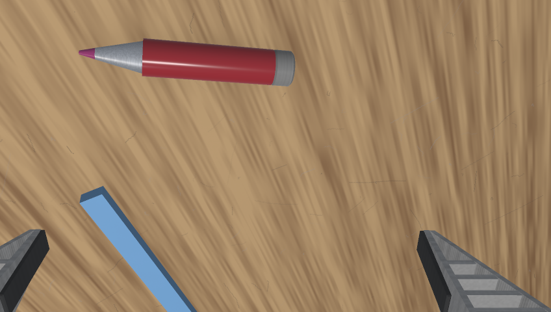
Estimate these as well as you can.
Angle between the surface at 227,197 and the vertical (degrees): 90
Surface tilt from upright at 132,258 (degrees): 90
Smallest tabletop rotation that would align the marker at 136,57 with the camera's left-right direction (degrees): 10
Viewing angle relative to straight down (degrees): 37
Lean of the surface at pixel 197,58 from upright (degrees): 55
